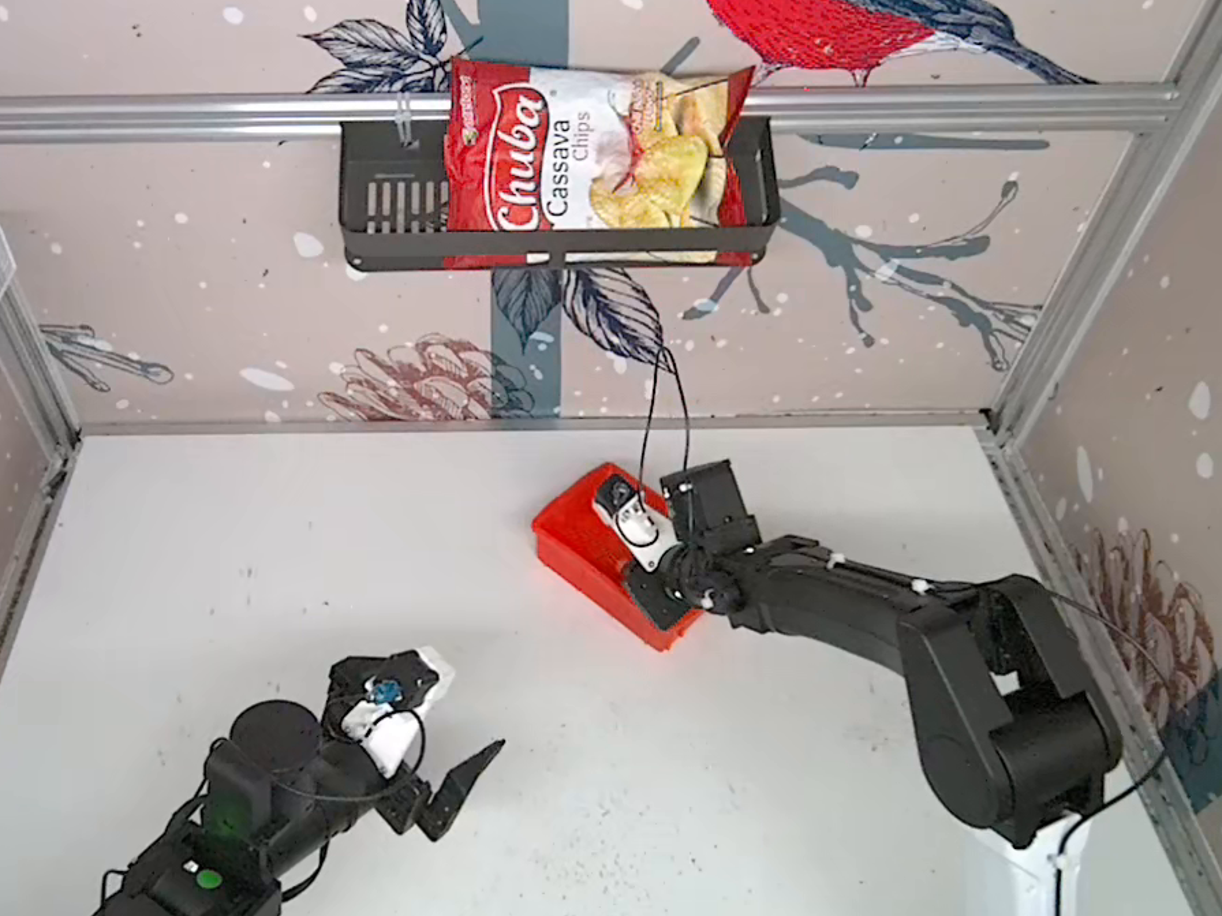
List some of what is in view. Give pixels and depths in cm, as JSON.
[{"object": "red cassava chips bag", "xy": [534, 146], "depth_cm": 88.9}]
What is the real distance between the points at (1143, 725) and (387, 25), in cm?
102.3
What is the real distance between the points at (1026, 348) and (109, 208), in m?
1.070
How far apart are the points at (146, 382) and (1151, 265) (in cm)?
112.7
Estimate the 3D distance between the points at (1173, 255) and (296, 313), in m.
0.935
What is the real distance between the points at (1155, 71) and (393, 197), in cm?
73.1
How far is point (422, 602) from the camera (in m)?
1.072
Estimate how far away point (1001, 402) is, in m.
1.245
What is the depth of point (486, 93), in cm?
87.3
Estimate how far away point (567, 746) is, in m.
0.955
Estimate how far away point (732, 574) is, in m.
0.779
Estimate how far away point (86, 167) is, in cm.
100.6
